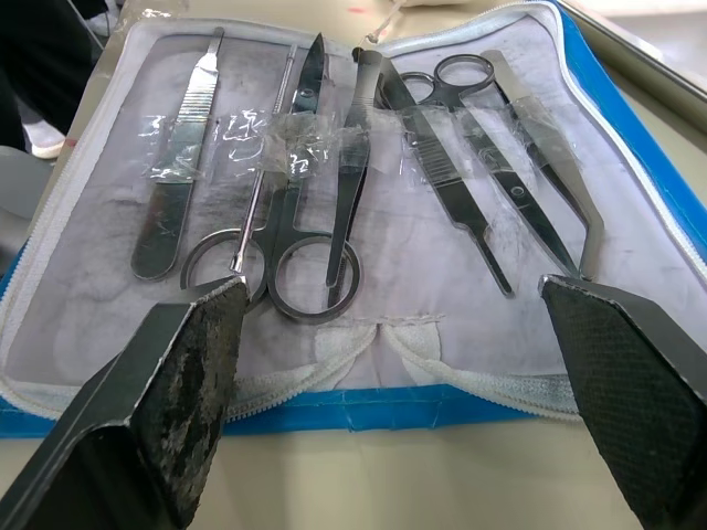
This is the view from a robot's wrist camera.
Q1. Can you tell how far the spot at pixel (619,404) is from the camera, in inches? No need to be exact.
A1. 3

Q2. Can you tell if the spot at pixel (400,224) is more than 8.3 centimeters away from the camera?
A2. yep

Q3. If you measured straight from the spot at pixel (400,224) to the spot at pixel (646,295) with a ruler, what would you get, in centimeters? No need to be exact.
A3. 6

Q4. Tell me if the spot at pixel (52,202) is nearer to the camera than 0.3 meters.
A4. yep

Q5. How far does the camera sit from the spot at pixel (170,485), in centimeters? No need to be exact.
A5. 6

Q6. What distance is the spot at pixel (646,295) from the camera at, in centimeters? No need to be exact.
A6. 10

